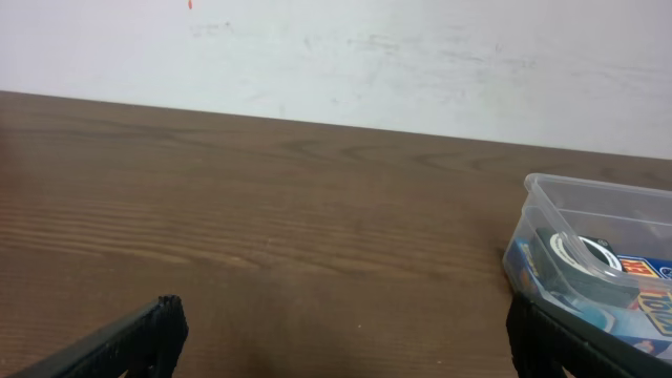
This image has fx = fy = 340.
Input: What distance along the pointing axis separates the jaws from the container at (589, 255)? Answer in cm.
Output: 12.4 centimetres
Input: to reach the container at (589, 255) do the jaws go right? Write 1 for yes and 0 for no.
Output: 1
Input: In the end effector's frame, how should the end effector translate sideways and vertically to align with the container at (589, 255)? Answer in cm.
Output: right: 17.8 centimetres / down: 7.5 centimetres
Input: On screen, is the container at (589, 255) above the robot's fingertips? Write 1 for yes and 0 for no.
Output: 1
